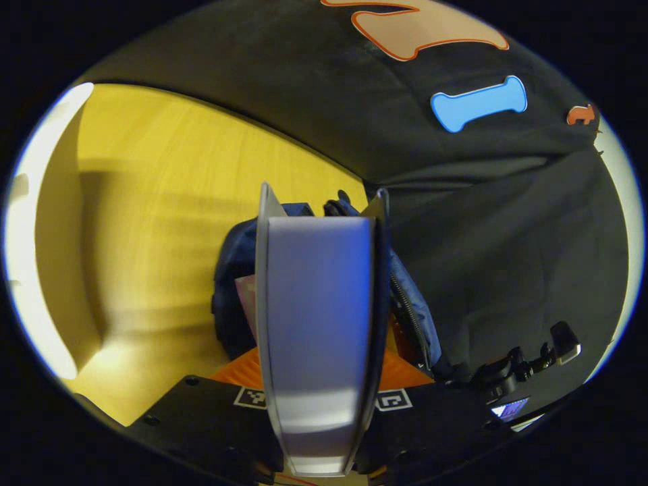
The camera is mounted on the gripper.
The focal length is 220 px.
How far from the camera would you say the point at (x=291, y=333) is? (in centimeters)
Maybe 6.0 centimetres.
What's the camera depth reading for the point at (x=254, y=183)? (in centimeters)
Maybe 36.6 centimetres.
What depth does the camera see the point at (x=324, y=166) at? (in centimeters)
Approximately 55.6 centimetres.
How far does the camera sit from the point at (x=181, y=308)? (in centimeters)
About 21.4 centimetres.
